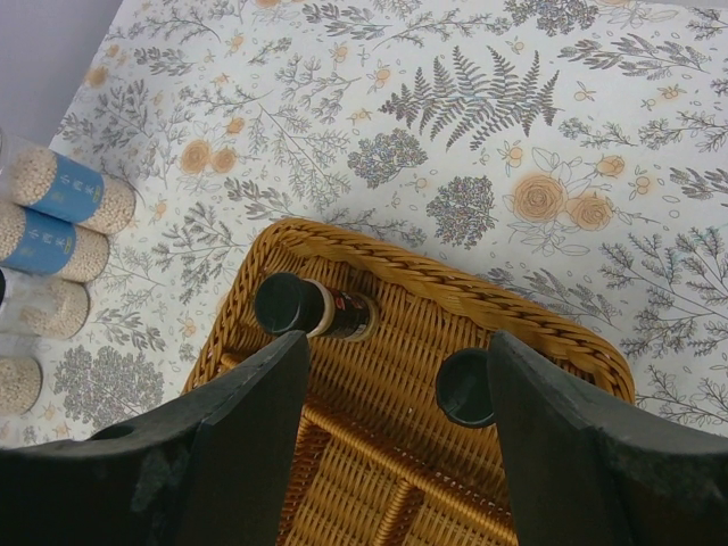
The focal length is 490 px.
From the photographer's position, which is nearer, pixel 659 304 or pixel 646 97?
pixel 659 304

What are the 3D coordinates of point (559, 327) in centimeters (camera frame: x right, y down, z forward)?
(11.8, 3.3, 29.0)

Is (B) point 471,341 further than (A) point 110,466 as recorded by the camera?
Yes

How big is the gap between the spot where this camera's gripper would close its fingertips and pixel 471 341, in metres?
0.226

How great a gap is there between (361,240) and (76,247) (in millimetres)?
335

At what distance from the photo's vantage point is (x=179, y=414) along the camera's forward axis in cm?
8.7

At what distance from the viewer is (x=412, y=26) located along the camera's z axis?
0.464 metres

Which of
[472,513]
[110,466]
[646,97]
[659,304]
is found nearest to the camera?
[110,466]

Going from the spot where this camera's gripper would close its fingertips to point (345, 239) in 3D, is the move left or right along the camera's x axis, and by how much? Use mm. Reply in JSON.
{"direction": "left", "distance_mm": 23}

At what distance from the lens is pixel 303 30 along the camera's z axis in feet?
1.704

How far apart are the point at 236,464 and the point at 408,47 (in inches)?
17.69

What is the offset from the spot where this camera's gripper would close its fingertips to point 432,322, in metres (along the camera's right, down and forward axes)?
(0.044, 0.018, 0.229)

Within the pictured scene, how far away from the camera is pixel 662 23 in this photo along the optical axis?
36.7 cm

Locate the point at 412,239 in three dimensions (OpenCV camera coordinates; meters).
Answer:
(0.041, -0.028, 0.412)

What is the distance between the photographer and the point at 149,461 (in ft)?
0.197

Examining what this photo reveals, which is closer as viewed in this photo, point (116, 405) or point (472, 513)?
point (472, 513)

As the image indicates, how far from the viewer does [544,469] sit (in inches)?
3.46

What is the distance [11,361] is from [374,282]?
414 millimetres

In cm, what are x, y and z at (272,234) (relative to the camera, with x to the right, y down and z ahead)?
(-7.1, -3.0, 39.3)

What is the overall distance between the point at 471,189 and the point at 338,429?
21.4 cm

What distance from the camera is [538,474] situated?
0.299ft

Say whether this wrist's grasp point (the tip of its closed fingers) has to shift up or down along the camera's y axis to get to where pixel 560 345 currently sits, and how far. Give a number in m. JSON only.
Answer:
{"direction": "down", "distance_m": 0.025}

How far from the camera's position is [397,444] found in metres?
0.364

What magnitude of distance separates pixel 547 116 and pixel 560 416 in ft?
1.187

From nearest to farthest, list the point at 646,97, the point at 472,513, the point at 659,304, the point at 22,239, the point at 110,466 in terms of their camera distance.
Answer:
the point at 110,466, the point at 472,513, the point at 659,304, the point at 646,97, the point at 22,239

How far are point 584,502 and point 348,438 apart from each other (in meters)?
0.274

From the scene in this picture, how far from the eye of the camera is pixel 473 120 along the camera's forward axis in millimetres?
414
